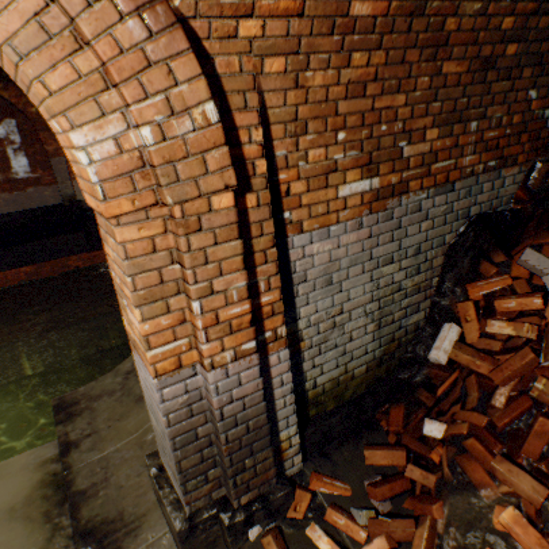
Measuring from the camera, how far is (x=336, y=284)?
3.30 meters

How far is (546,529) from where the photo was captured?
2.43 metres

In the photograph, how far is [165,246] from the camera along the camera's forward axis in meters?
2.44

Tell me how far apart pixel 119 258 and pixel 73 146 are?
628 millimetres

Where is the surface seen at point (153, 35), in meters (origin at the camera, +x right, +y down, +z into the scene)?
(-0.55, -1.08, 1.97)

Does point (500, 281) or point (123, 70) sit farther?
point (500, 281)

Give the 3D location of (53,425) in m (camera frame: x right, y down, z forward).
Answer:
(-6.60, 4.50, 13.00)

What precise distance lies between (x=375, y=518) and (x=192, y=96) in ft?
9.73

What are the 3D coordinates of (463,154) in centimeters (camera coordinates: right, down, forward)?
(158, -101, 361)

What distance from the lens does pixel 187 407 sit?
277 cm

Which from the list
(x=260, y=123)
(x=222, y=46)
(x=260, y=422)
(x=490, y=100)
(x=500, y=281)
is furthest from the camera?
(x=490, y=100)

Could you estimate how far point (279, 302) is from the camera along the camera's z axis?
2857 millimetres

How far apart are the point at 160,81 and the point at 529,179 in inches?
143

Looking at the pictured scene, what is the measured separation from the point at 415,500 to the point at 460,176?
2.58 m

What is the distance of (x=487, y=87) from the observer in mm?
3478

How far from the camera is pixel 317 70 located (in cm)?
262

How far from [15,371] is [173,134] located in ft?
48.6

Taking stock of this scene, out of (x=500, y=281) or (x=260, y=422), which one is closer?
(x=260, y=422)

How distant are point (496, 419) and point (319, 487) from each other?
137 centimetres

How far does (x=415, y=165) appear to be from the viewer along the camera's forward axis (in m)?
3.37

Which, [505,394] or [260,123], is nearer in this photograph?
[260,123]

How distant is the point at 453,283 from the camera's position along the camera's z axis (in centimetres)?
382

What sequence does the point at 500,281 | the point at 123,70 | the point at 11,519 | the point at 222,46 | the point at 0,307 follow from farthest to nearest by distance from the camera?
the point at 0,307 > the point at 11,519 > the point at 500,281 > the point at 222,46 > the point at 123,70
